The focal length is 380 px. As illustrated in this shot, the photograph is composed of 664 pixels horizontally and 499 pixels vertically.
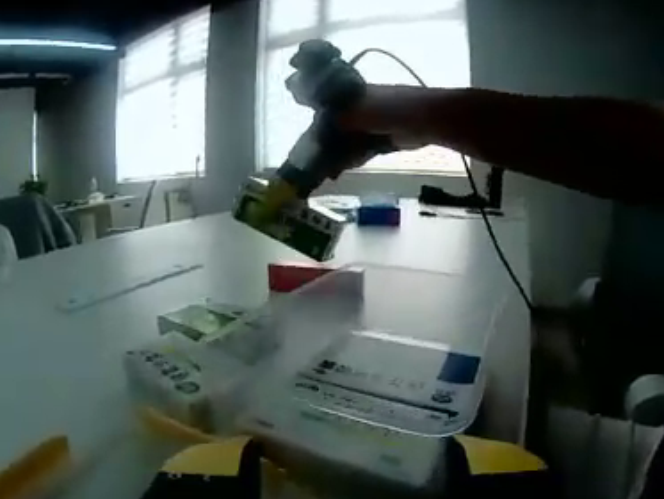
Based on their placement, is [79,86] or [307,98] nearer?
[307,98]

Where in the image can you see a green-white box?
[207, 323]

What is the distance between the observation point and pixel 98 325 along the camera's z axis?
415 mm

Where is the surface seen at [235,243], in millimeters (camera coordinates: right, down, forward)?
(-234, -16, 893)

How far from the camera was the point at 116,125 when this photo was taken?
395.9 centimetres

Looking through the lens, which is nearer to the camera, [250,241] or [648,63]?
[250,241]

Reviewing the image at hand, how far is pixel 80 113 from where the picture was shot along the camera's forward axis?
4302mm

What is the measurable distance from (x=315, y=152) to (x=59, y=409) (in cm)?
34.6

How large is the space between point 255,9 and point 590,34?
2691 mm

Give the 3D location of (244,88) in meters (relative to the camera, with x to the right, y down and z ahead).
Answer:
(-0.772, -1.394, 2.993)

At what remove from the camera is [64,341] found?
36.3 cm

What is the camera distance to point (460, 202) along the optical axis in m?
1.673

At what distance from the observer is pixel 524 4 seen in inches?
72.02

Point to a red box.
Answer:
(305, 275)

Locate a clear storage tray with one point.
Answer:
[349, 287]

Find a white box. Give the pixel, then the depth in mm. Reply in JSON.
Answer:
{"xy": [175, 376], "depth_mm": 259}

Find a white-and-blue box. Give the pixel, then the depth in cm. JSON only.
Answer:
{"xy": [394, 382], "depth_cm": 24.3}

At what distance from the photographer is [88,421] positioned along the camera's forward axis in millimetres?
231

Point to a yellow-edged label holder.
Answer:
(2,489)

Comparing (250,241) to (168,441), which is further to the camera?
(250,241)

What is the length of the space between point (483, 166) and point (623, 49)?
4.257ft

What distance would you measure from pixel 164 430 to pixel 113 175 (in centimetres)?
479.4

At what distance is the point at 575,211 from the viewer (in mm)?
1947
